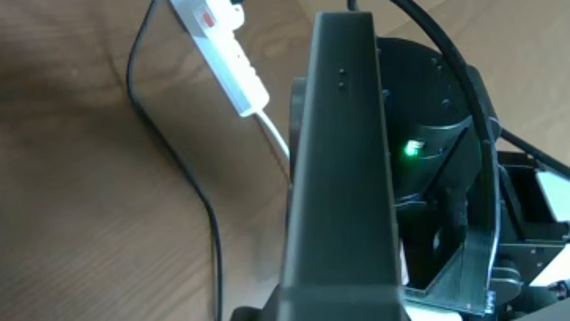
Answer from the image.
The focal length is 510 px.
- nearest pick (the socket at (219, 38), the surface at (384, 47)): surface at (384, 47)
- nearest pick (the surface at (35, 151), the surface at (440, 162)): surface at (440, 162)
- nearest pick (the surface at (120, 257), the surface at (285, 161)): surface at (120, 257)
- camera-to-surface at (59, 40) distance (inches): 18.1
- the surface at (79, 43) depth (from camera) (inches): 18.7
